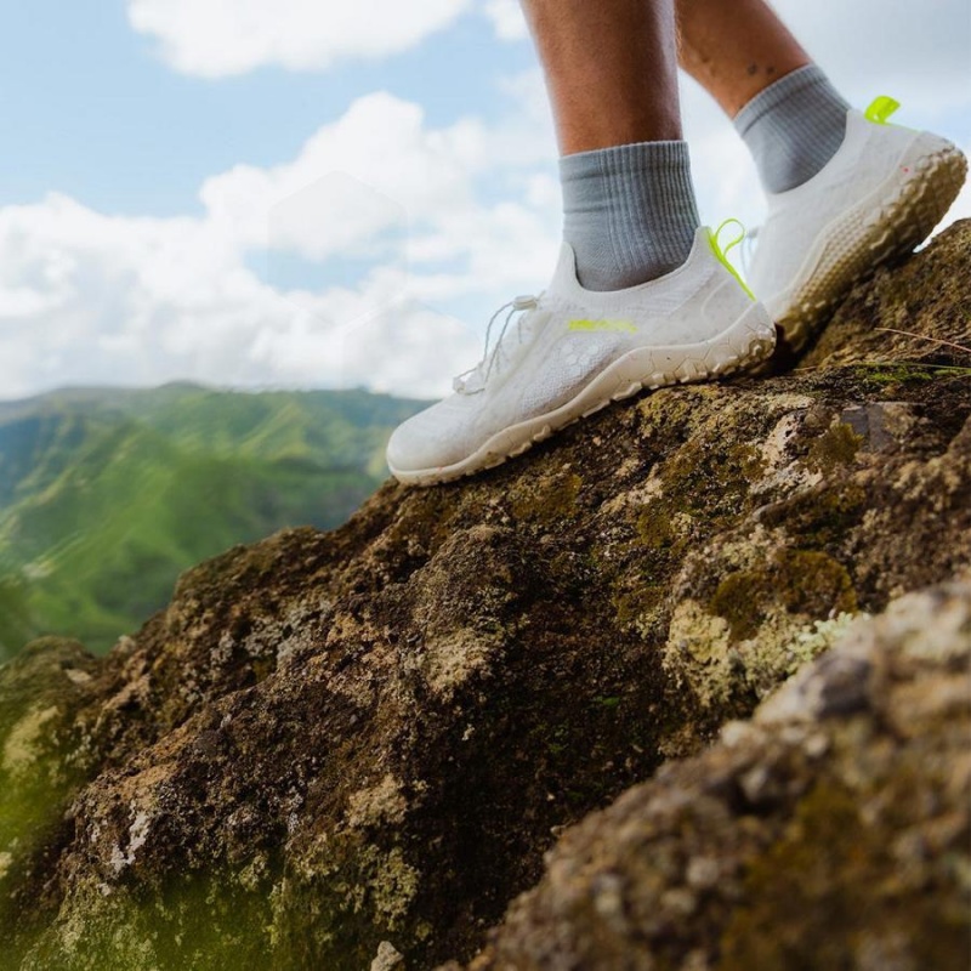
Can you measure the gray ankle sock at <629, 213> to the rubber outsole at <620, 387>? 0.12 meters
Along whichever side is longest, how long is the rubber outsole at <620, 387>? 0.27 meters
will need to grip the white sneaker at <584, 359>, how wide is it 0.11 meters
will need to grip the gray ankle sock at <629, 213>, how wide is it 0.10 meters
